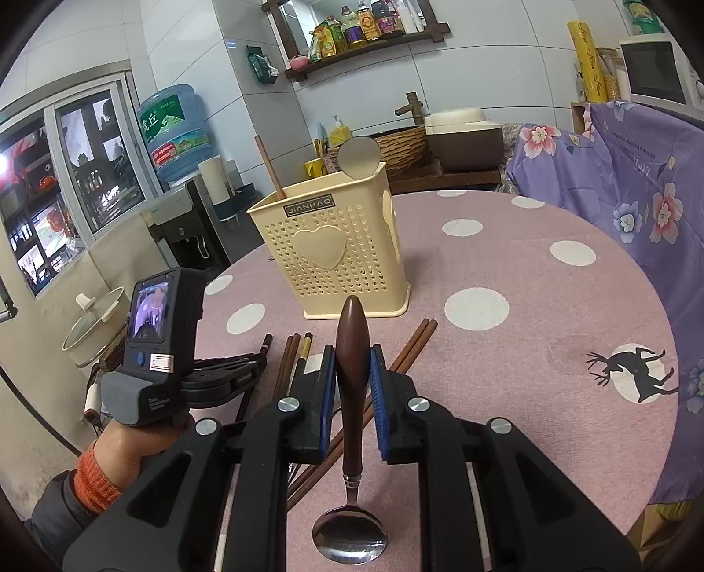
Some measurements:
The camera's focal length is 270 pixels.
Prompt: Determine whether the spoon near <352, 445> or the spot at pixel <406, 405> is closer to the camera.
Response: The spot at pixel <406, 405> is closer to the camera.

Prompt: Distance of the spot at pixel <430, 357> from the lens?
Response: Estimated at 23.6 cm.

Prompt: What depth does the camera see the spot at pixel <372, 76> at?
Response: That's 94.2 cm.

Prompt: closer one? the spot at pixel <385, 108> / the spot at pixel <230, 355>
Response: Looks like the spot at pixel <230, 355>.

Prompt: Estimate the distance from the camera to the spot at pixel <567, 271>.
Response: Around 25.7 cm.

